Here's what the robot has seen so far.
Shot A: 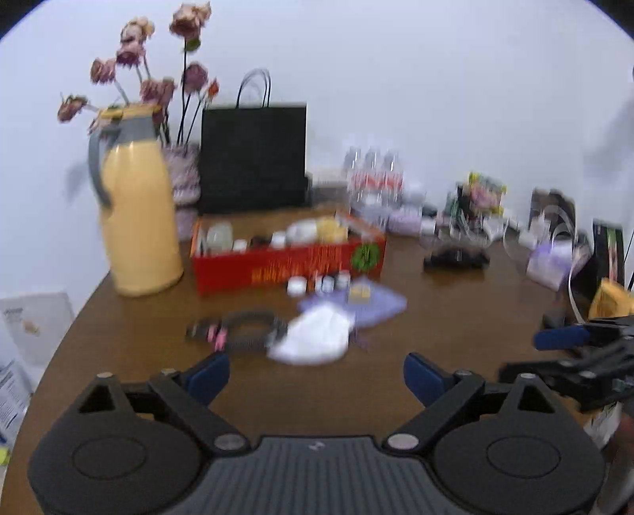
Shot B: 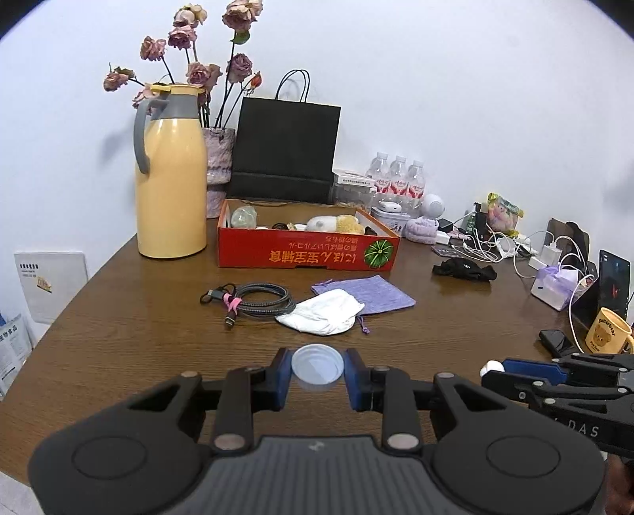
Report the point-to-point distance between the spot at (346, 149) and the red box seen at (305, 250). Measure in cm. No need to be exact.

45 cm

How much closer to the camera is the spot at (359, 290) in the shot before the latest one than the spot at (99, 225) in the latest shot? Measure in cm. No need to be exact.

30 cm

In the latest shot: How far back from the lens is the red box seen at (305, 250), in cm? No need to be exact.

48 cm

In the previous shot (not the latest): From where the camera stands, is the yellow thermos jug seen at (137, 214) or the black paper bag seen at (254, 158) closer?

the yellow thermos jug

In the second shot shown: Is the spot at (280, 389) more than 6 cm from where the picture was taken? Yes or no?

yes

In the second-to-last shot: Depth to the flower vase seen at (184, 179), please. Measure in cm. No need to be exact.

59 cm

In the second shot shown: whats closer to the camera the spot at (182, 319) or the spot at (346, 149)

the spot at (182, 319)

